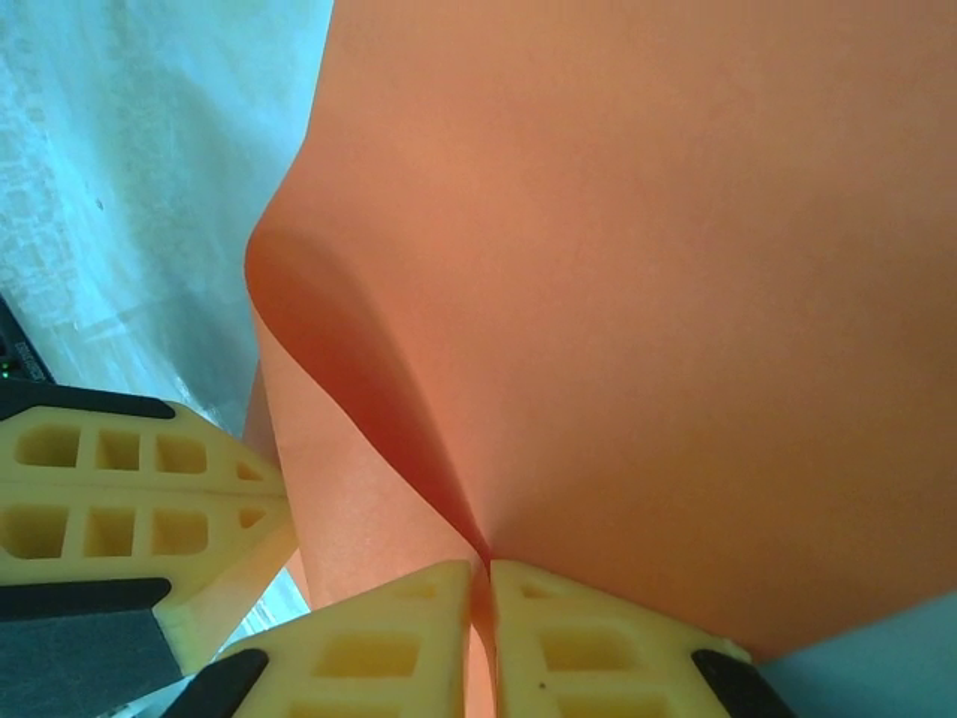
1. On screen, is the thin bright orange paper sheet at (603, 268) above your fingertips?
Yes.
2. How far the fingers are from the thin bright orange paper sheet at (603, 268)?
Measured at the fingertips, my distance to the thin bright orange paper sheet at (603, 268) is 56 millimetres.
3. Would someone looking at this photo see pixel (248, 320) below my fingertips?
No.
